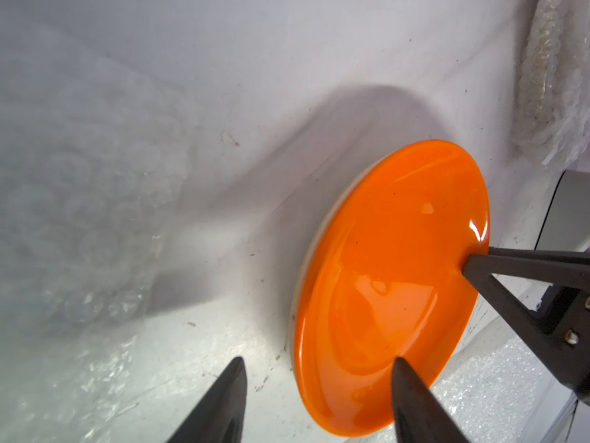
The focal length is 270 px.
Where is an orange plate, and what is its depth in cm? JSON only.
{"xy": [385, 299], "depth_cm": 15.1}
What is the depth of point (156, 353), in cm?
10.0
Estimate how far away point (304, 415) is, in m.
0.149
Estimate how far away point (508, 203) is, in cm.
22.2
